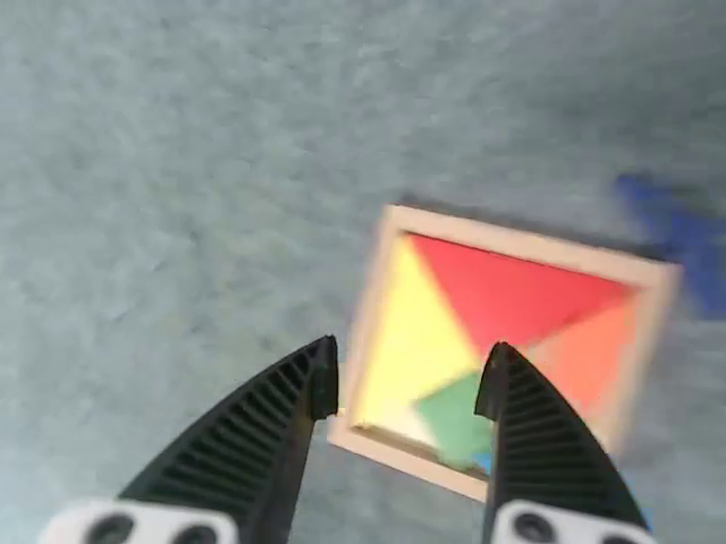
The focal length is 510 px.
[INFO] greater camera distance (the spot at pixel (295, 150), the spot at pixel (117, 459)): The spot at pixel (117, 459)
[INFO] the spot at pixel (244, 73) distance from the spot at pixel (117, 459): 249 millimetres
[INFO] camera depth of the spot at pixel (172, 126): 282 millimetres
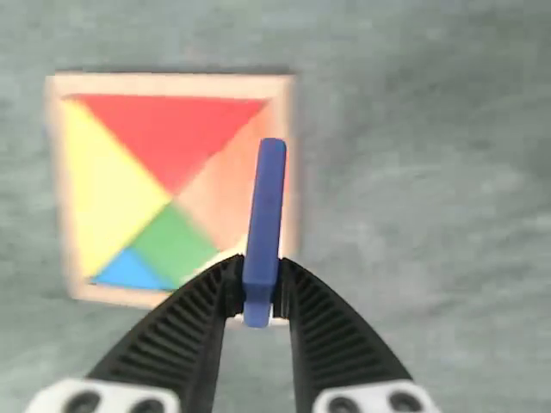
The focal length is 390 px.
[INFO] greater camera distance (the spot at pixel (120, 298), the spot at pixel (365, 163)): The spot at pixel (120, 298)
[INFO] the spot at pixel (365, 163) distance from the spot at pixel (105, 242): 148 millimetres
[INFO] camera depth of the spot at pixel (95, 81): 204 millimetres
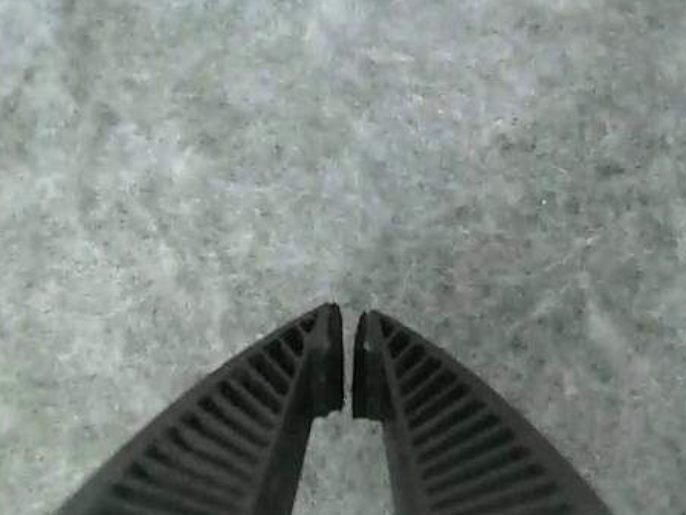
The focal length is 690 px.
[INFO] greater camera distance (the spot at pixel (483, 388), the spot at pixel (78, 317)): The spot at pixel (78, 317)
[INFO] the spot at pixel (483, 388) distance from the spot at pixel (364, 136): 67 millimetres
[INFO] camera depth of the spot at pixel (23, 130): 156 millimetres
